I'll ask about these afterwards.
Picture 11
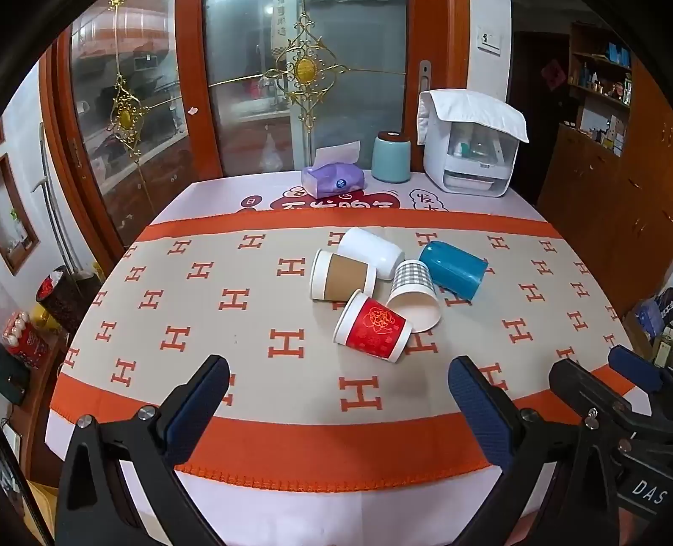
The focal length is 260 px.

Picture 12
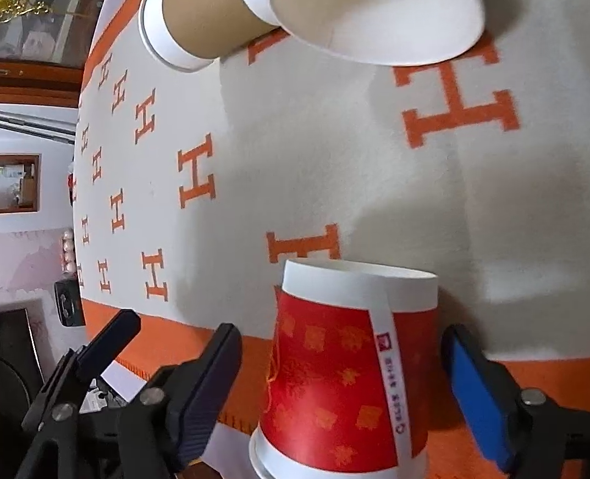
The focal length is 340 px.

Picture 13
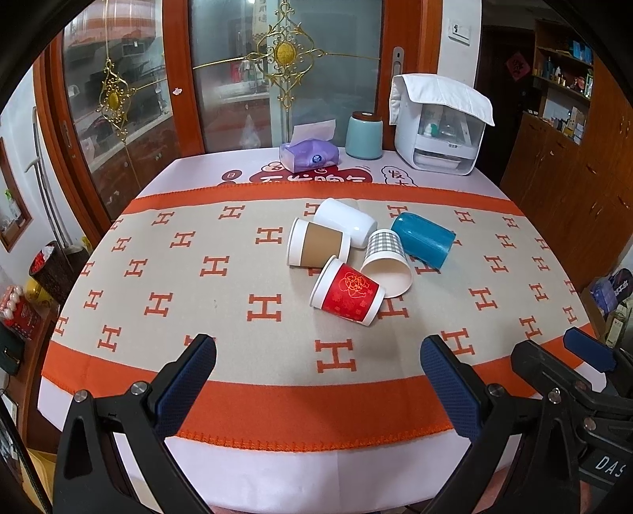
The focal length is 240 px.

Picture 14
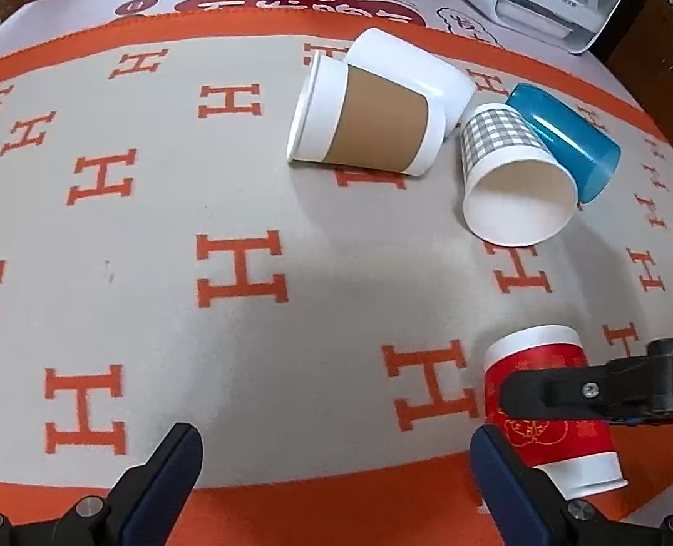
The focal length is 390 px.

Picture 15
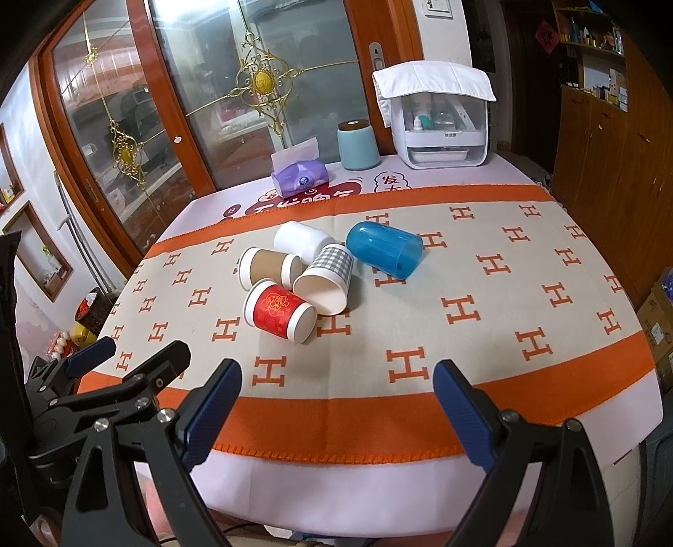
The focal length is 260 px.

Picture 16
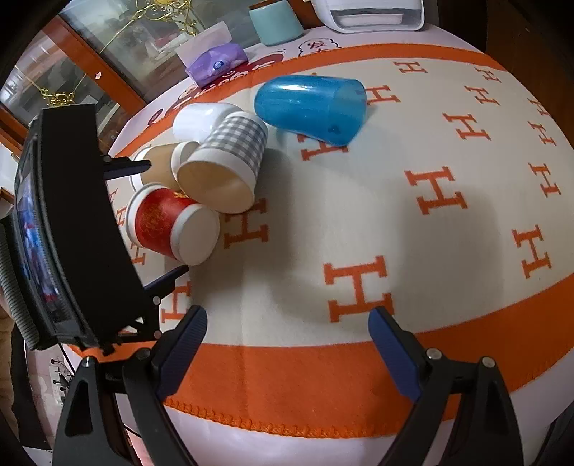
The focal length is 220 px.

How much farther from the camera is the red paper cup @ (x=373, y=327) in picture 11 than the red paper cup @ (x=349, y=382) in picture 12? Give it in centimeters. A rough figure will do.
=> 19
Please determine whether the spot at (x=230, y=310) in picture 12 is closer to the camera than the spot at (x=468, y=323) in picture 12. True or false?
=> false
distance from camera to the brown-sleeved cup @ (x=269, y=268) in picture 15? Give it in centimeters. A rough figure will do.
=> 37
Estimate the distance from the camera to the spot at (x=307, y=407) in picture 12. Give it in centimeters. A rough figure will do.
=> 9
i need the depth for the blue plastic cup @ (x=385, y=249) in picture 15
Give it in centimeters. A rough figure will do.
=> 35
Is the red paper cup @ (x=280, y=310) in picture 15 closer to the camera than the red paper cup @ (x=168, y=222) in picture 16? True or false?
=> false
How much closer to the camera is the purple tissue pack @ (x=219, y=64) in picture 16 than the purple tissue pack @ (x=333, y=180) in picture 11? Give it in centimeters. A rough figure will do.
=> 26
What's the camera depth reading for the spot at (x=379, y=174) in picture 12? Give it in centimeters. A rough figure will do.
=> 14
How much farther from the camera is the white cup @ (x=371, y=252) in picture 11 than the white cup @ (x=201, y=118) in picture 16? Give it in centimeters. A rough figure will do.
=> 18
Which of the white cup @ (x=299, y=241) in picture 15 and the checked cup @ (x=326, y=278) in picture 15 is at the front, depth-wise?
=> checked cup
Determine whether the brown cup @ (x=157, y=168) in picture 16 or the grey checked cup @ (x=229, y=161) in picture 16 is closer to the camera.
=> grey checked cup
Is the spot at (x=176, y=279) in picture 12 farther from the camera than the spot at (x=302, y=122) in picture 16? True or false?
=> true
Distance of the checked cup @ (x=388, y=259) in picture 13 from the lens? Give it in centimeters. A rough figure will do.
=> 30
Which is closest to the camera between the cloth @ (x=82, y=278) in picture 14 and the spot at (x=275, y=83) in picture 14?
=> cloth @ (x=82, y=278) in picture 14
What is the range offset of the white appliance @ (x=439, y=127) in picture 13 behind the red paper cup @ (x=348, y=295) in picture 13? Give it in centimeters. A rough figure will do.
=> 27
